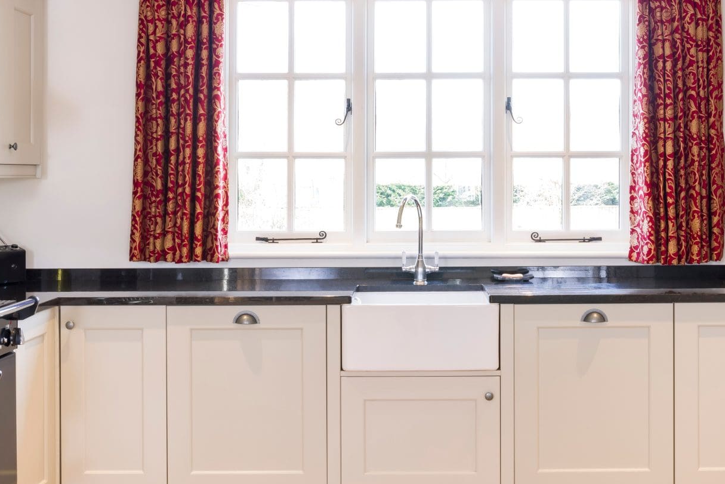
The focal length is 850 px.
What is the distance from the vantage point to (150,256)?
3907 mm

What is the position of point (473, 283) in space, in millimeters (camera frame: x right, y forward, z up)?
(487, 3670, -175)

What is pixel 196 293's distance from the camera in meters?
3.41

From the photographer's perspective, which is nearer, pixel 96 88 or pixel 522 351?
pixel 522 351

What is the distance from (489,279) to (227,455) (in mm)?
1328

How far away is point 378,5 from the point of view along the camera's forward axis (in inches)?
155

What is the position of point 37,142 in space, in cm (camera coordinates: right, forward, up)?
(-145, 392, 45)

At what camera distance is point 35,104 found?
12.7 feet

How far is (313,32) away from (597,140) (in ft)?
4.70

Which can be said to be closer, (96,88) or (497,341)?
(497,341)

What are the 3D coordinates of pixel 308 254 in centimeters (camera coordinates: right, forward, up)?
(-24, 395, -5)

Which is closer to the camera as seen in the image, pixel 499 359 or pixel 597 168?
pixel 499 359

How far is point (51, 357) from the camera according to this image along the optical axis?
3434 millimetres

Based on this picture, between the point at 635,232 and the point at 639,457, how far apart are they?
1.00m

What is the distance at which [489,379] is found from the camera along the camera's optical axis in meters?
3.34

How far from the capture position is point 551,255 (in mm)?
3886

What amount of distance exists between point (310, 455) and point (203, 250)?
3.47 ft

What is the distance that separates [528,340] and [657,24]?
157cm

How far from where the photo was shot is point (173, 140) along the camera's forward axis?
12.6ft

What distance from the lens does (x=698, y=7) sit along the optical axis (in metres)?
3.69

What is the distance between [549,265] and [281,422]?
4.48 feet
